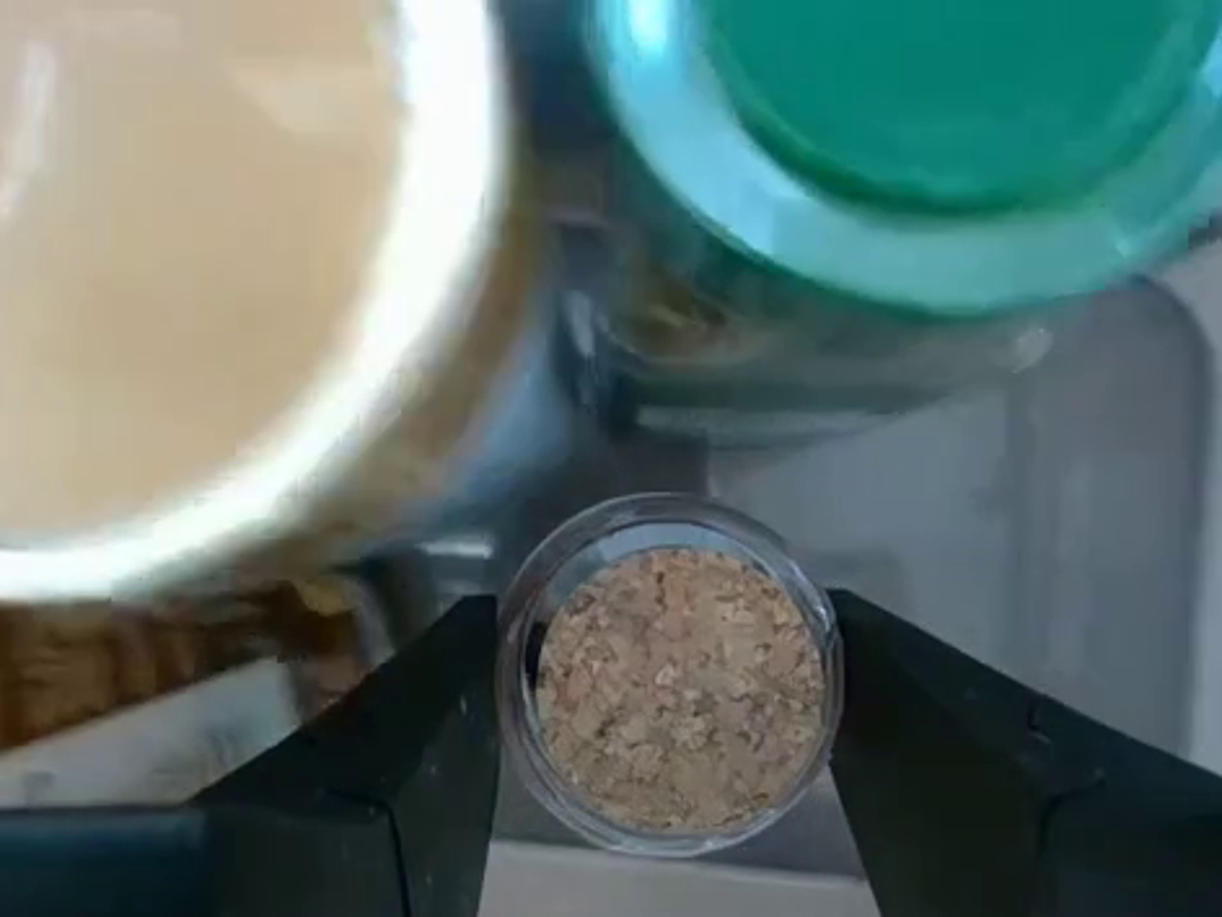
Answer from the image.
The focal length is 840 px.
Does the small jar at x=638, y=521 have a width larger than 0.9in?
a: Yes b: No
a
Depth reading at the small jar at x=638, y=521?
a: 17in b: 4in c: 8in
b
